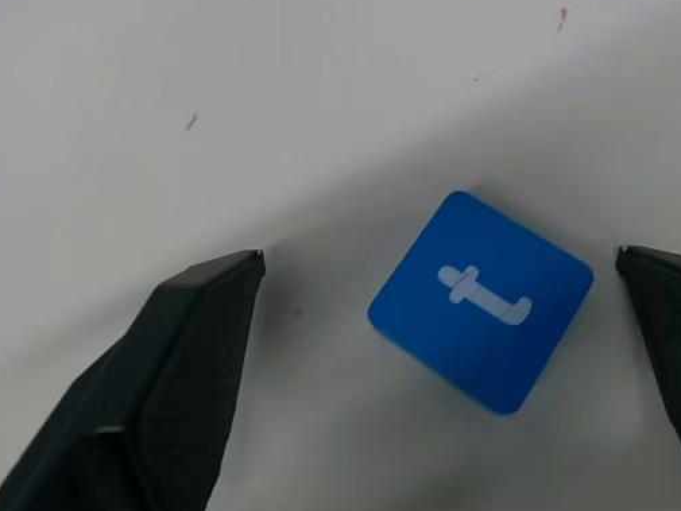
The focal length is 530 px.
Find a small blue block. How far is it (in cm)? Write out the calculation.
Location: (480, 301)
Edges: (404, 256), (554, 346)
Size in pixels = √((554 - 404)² + (346 - 256)²) = 175 px
Physical size ≈ 3.2 cm
Depth = focal length · physical size / size in pixels = 530 · 3.2 / 175 = 9.7 cm
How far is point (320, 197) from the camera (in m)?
0.121
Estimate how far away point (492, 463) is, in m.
0.099
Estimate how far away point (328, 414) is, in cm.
10.3
